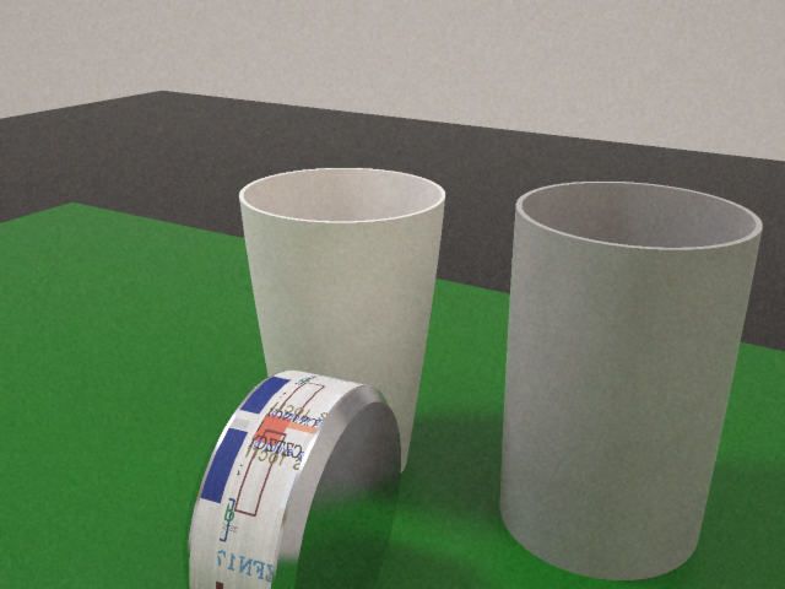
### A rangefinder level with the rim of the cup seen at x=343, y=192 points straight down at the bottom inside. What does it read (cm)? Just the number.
11.6

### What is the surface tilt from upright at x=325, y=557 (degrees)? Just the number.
0

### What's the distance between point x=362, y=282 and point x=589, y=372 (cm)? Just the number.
8.4

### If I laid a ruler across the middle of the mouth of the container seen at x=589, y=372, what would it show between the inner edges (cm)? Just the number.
7.6

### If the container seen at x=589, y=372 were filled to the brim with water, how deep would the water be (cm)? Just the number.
12.2

